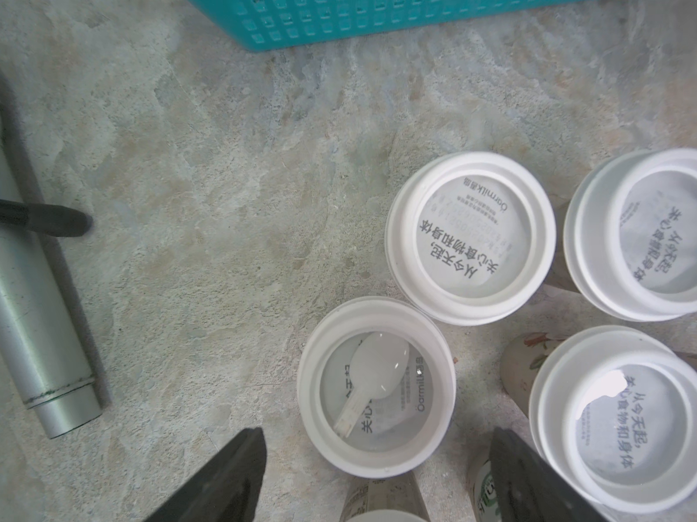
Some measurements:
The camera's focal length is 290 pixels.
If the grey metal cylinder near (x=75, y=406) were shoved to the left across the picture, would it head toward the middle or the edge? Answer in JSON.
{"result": "the edge"}

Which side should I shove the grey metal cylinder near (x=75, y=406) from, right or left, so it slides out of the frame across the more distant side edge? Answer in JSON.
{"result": "left"}

